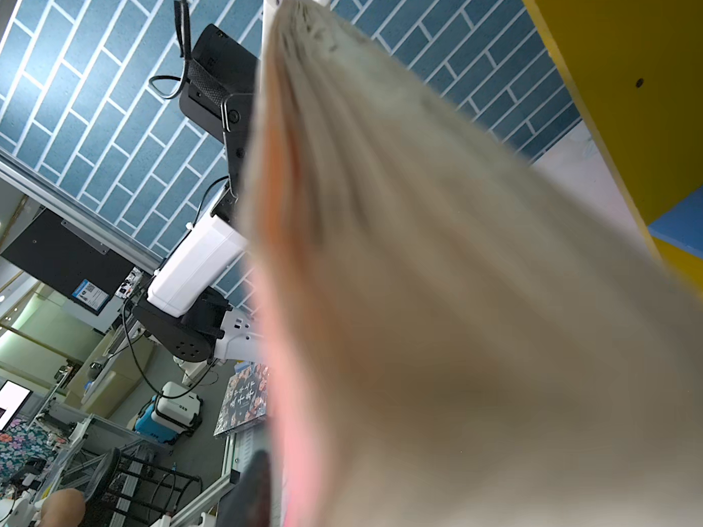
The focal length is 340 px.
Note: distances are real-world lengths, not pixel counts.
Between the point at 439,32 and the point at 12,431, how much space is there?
11.864 feet

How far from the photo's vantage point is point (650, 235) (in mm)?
365

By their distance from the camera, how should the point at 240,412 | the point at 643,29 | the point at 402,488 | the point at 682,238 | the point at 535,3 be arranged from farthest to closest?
1. the point at 240,412
2. the point at 682,238
3. the point at 643,29
4. the point at 535,3
5. the point at 402,488

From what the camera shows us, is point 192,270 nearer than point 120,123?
Yes

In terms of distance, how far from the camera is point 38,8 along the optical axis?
49.0 cm

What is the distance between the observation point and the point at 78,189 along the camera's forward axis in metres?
0.628

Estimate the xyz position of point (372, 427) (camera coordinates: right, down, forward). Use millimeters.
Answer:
(5, 42, 95)

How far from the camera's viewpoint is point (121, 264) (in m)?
0.783

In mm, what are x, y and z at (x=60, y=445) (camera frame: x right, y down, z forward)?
(-2208, 1288, 2324)

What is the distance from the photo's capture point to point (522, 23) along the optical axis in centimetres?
64.9

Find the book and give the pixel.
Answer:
(448, 320)

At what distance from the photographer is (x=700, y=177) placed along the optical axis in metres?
0.342

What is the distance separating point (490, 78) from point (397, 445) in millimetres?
736

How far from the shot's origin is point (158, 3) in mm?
520

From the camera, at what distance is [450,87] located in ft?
2.223

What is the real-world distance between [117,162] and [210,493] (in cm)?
73.0

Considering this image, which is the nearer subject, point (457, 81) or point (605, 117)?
point (605, 117)

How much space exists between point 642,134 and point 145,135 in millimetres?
701
